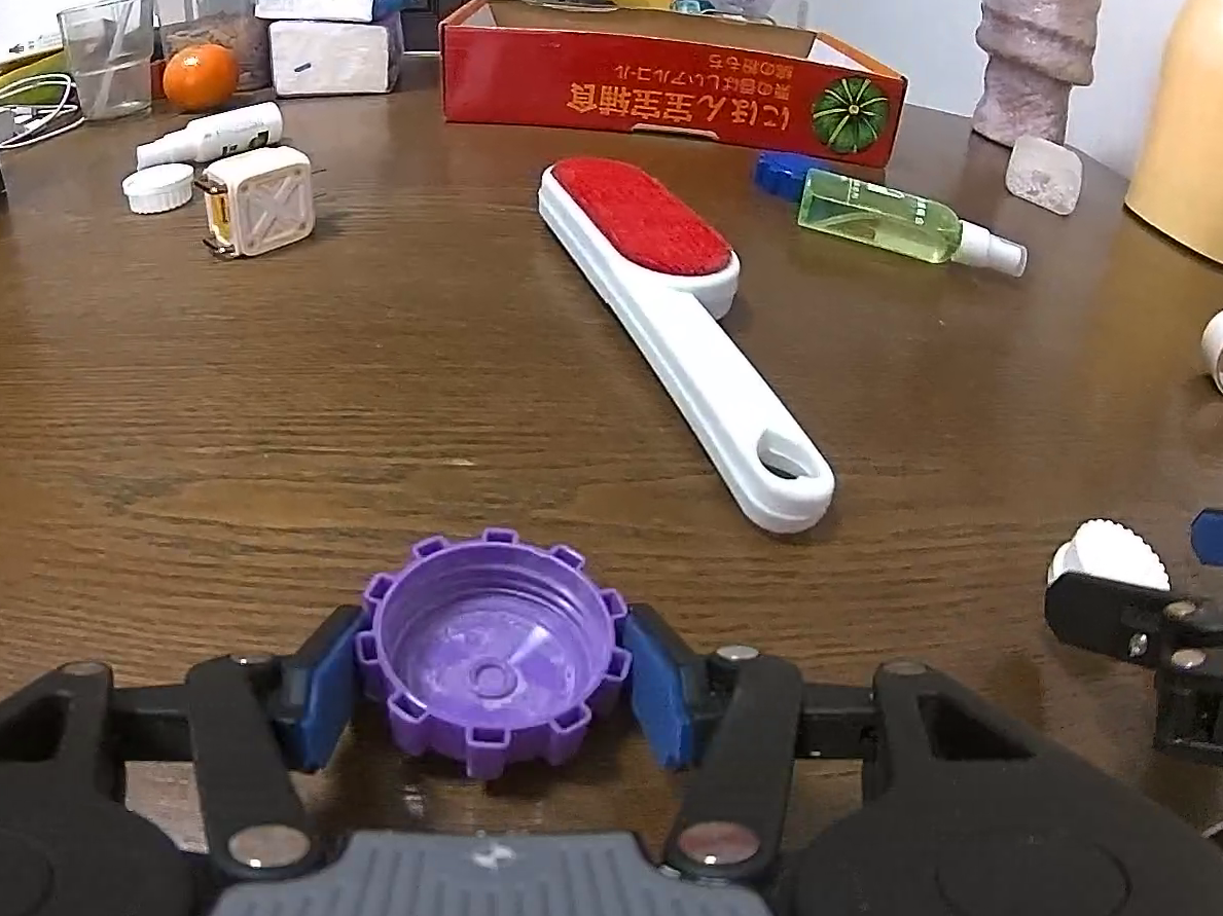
> Should a rope on the orange at (201, 75) be pulled leftwards to centre it in the frame?
Options: no | yes
no
> Would 'it's to the right of the purple cap at (487, 646)' be a correct hint for locating the orange at (201, 75) in this photo?
Options: yes | no
no
> First claim: the purple cap at (487, 646) is not nearer the camera than the orange at (201, 75). Second claim: the orange at (201, 75) is not nearer the camera than the purple cap at (487, 646). Which is accurate, the second claim or the first claim?
Options: the first claim | the second claim
the second claim
> If this photo were rotated 180 degrees, which would then sit nearer the bottom edge, the orange at (201, 75) or the purple cap at (487, 646)?
Options: the purple cap | the orange
the orange
